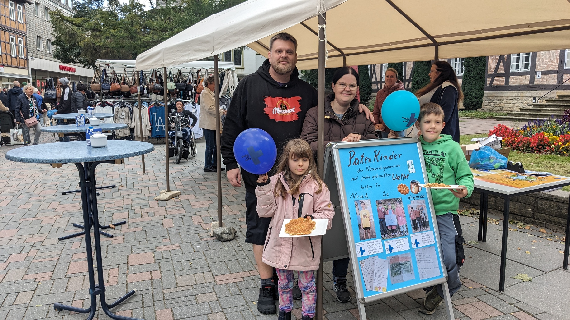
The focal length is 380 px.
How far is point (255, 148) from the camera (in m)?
2.240
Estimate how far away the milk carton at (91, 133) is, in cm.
315.2
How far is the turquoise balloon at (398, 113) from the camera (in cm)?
277.7
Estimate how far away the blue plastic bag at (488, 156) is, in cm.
393.2
